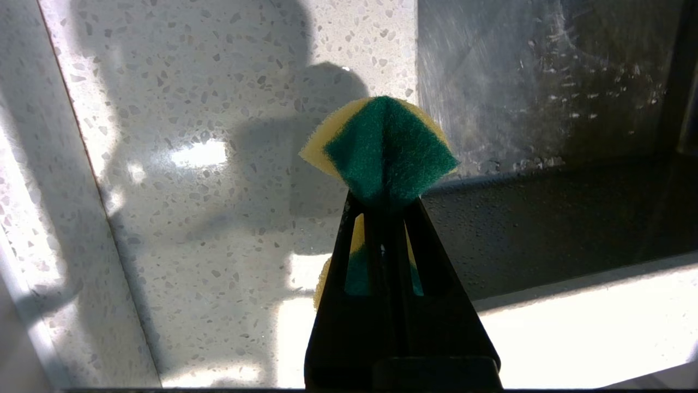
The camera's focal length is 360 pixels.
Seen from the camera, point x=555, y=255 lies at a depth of 0.291 metres.
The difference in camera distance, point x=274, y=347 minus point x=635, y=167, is -0.261 metres.
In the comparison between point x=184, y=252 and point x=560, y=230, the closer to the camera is point x=184, y=252.
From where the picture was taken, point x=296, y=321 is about 0.202 metres away.
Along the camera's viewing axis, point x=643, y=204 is 0.368 metres out.
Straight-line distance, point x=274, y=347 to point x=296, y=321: 0.021 metres.
